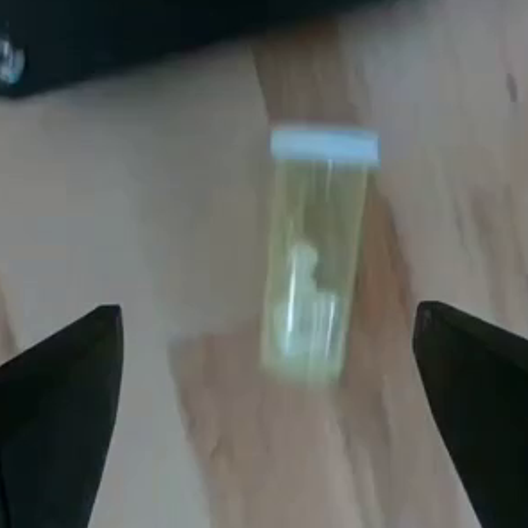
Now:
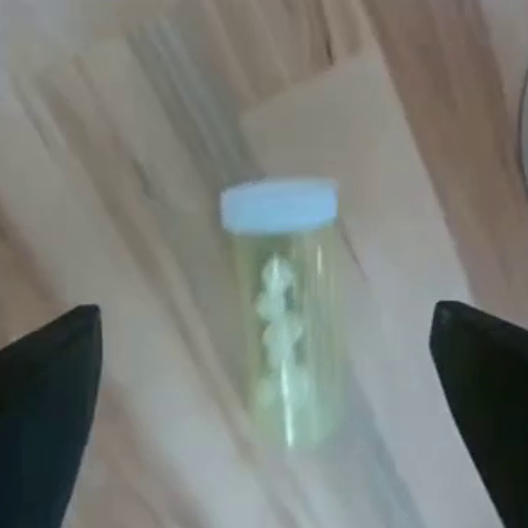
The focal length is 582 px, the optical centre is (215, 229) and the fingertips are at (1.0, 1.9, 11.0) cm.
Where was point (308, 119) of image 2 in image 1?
out of view
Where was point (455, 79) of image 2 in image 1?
out of view
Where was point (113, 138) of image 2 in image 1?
[517, 255]
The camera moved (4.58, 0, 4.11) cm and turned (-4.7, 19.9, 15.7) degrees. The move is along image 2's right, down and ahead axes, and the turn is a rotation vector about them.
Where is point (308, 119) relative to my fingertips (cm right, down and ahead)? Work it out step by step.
Same point in image 1: out of view, so can't triangulate
Depth ≈ 15.0 cm
Right of the camera = (x - centre x) × depth / focal length = (308 - 215) × 15.0 / 582 = 2.4 cm
Down from the camera = (y - centre y) × depth / focal length = (119 - 229) × 15.0 / 582 = -2.8 cm
Offset = (right, down, depth) - fingertips = (2.4, -2.8, 15.0) - (1.0, 1.9, 11.0) = (1.4, -4.7, 4.0) cm
Between the fingers? no
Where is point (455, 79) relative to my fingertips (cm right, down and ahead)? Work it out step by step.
Same point in image 1: out of view, so can't triangulate
Depth ≈ 16.1 cm
Right of the camera = (x - centre x) × depth / focal length = (455 - 215) × 16.1 / 582 = 6.6 cm
Down from the camera = (y - centre y) × depth / focal length = (79 - 229) × 16.1 / 582 = -4.1 cm
Offset = (right, down, depth) - fingertips = (6.6, -4.1, 16.1) - (1.0, 1.9, 11.0) = (5.6, -6.0, 5.1) cm
Between the fingers? no
